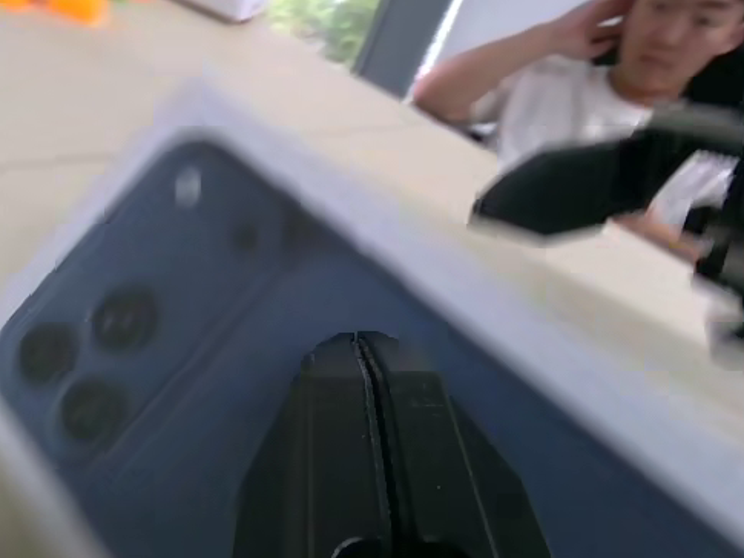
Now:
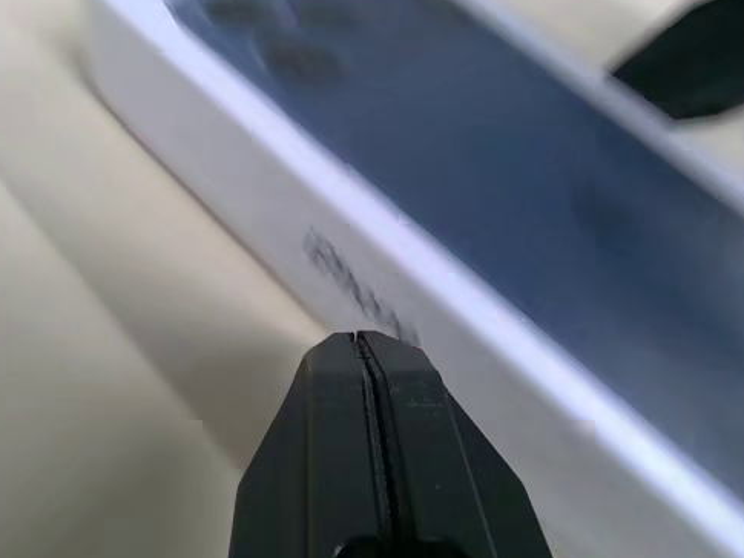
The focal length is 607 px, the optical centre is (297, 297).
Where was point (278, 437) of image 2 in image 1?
on the gripper
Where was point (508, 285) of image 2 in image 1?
hidden
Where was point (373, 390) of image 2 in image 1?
on the gripper
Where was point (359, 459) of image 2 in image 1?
on the gripper
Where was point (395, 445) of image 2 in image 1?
on the gripper
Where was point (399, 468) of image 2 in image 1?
on the gripper
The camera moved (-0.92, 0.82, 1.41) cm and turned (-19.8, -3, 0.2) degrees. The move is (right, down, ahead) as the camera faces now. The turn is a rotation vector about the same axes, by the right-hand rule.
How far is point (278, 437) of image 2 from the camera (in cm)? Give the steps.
Match in image 1: it moves with the camera, so can't triangulate
Estimated depth: about 7.0 cm
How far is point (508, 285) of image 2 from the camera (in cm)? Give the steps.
Match in image 1: hidden, so can't triangulate
Estimated depth: about 10.6 cm
